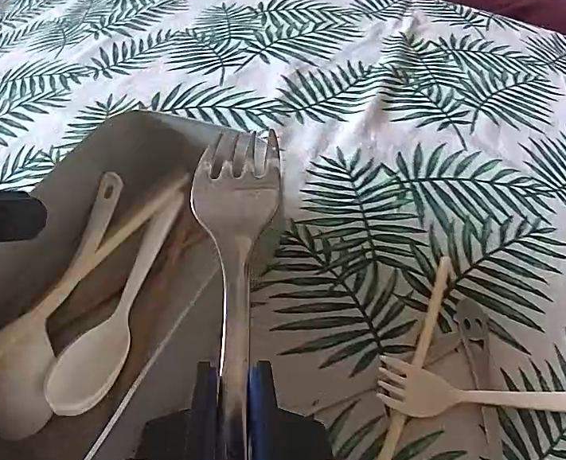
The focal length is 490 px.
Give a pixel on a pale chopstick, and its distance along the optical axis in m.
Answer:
(76, 278), 0.259 m

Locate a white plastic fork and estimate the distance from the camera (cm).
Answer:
(474, 399), 21.4 cm

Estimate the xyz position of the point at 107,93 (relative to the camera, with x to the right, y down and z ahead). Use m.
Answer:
(-0.150, -0.121, 0.397)

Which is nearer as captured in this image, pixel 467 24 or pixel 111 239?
pixel 111 239

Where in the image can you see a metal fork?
[240,215]

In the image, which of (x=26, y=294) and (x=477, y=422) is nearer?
(x=477, y=422)

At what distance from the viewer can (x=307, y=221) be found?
0.964ft

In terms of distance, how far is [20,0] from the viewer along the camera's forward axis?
60.4cm

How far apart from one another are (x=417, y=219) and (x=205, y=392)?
0.219 metres

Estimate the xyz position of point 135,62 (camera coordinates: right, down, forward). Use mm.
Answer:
(-136, -161, 433)

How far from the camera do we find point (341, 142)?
34.3 centimetres

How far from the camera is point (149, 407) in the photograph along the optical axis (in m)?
0.178

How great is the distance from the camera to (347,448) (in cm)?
20.4

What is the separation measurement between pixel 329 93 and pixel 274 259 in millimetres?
175

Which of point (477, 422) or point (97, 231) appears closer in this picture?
point (477, 422)

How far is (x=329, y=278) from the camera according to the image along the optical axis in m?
0.267

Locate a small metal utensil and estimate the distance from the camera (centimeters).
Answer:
(474, 350), 23.4 centimeters

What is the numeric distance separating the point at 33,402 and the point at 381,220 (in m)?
0.219

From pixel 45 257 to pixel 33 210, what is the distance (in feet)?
0.274

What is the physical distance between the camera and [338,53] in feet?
1.411

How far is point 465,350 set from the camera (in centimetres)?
23.5
